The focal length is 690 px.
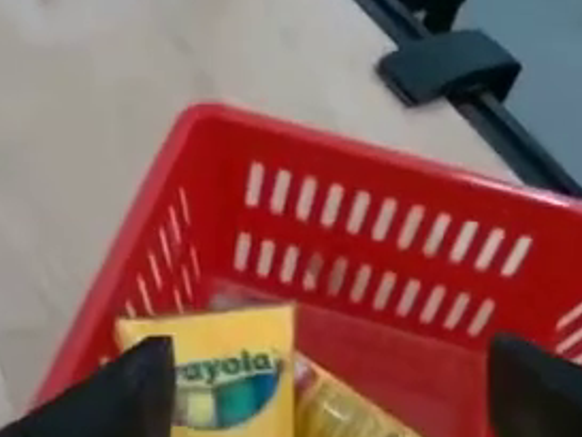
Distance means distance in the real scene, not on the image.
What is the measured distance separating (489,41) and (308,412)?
20.0 centimetres

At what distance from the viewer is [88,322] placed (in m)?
0.14

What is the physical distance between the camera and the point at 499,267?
7.13 inches

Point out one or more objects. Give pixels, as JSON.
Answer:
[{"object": "red basket", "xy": [425, 241]}]

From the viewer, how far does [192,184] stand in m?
0.17

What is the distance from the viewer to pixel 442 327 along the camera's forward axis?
0.20 m

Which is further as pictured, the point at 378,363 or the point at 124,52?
the point at 124,52

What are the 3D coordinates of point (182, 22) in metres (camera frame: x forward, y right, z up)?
(0.277, -0.044, 0.078)

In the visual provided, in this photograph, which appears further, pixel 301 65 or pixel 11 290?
pixel 301 65

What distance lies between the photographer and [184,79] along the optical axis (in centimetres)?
25.6

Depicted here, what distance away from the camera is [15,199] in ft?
0.70

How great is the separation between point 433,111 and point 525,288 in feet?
0.33

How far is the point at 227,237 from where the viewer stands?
0.19 metres

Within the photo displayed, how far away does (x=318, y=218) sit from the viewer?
0.601ft

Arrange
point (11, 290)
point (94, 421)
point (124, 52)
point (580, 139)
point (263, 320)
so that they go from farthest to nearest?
point (580, 139) > point (124, 52) > point (11, 290) > point (263, 320) > point (94, 421)

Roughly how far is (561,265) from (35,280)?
14.3 cm

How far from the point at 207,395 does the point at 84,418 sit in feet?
0.15

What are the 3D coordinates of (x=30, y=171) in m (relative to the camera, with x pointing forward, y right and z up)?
(0.221, -0.084, 0.015)
